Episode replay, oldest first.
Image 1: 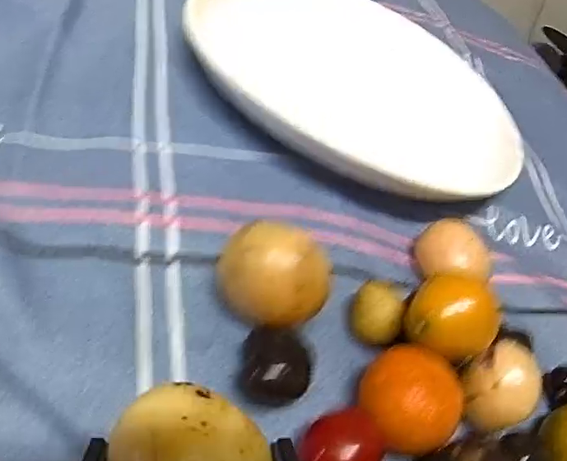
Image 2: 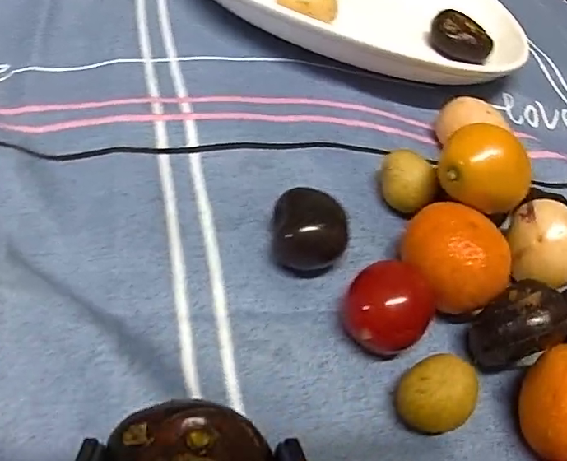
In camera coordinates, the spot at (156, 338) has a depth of 16.1 cm.
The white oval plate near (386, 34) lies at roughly 32.5 cm from the camera.
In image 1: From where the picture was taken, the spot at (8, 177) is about 21.6 cm away.
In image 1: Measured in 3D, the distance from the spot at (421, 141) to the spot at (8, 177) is 26.6 cm.
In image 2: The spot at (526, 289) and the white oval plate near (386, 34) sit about 21.9 cm from each other.
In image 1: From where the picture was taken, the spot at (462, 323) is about 19.3 cm away.
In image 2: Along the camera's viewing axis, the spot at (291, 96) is 25.8 cm out.
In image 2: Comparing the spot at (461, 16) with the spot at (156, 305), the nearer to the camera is the spot at (156, 305).
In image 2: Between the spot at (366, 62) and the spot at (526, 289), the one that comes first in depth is the spot at (526, 289).
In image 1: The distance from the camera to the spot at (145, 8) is 35.7 cm.
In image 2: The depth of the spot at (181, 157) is 21.5 cm.
